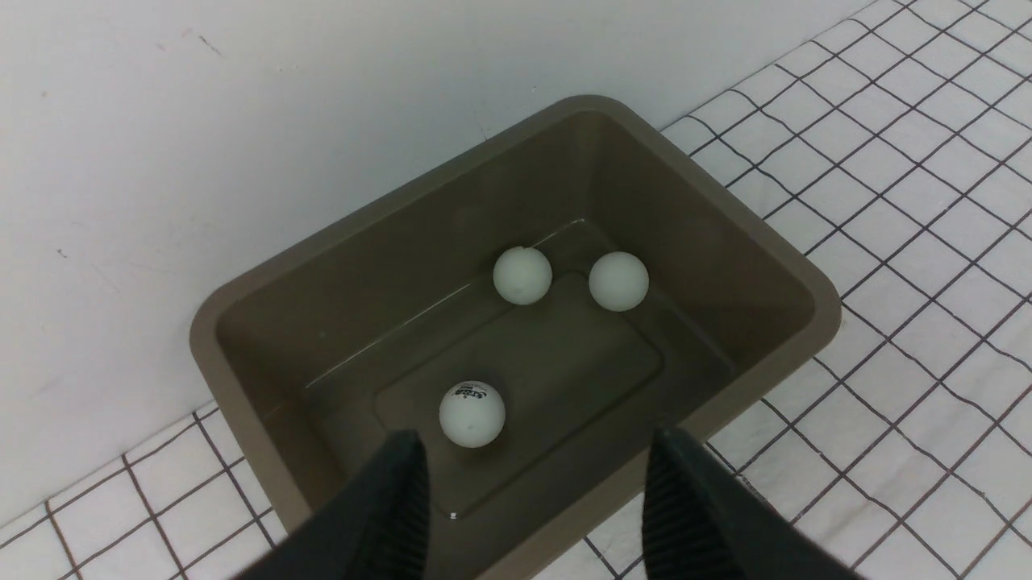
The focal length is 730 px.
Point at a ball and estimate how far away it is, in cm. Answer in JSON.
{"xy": [471, 413], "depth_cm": 42.8}
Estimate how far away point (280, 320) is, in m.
0.436
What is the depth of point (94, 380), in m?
0.415
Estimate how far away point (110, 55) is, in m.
0.295
